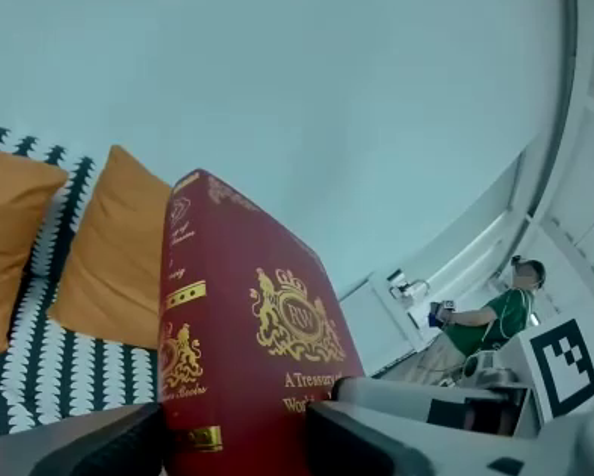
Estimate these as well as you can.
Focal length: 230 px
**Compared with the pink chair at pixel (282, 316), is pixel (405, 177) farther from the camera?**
The camera can't see the pink chair from here.

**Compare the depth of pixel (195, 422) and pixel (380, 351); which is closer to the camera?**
Pixel (195, 422) is the nearer one.

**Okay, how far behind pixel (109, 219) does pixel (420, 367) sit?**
About 1089 millimetres further away.

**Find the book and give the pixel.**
(260, 342)

